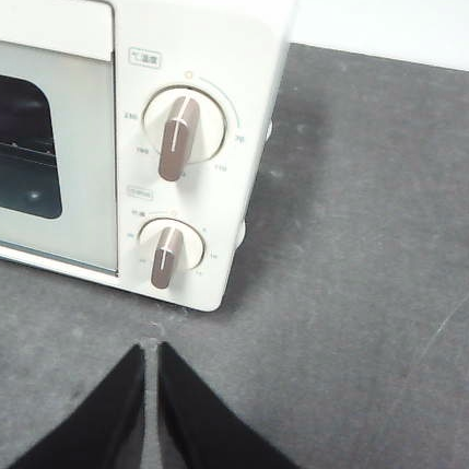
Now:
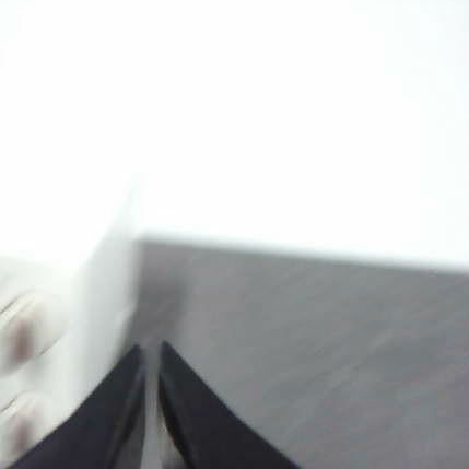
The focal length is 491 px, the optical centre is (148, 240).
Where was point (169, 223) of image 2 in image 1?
[311, 23]
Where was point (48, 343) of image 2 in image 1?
[206, 155]
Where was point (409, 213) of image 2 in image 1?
out of view
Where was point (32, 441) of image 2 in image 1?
[167, 274]
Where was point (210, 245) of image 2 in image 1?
[360, 56]
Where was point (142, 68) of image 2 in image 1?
out of view
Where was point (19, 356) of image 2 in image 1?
[169, 169]
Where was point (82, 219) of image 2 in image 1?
out of view
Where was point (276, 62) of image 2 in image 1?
out of view
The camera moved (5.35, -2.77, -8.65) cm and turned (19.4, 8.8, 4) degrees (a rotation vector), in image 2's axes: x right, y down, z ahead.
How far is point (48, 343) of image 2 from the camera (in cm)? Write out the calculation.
Match in image 1: (206, 155)
Lens distortion: small
Corrected for the turn = (206, 155) rotated by (-19.4, -8.8, -4) degrees = (129, 322)
Parallax in x = 129 - 48 = 81 px
Pixels from centre = 129 - 148 = -19 px
Depth = (focal length · move right - pixels from centre · move ahead) / parallax = (491 · 5.35 - (-19) · (-8.65)) / 81 = (2626.85 - 164.35) / 81 = 2462.5 / 81 = 30.4 cm
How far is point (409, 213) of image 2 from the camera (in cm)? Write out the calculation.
Match in image 1: out of view, so can't triangulate
Estimated depth ≈ 71.4 cm
